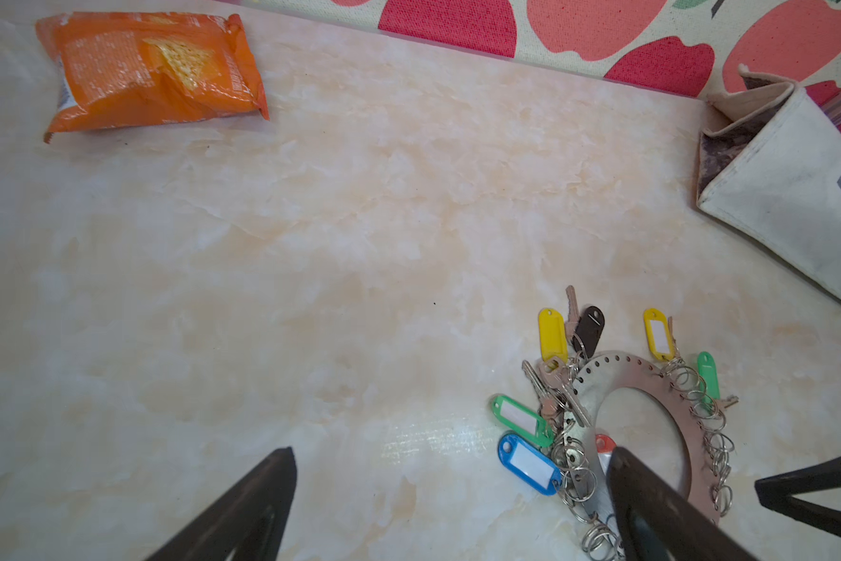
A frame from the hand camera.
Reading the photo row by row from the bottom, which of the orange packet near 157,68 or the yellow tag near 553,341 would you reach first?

The yellow tag

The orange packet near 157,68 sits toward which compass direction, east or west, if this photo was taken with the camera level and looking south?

East

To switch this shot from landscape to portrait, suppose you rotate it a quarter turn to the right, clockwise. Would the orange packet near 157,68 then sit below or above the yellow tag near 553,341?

Above

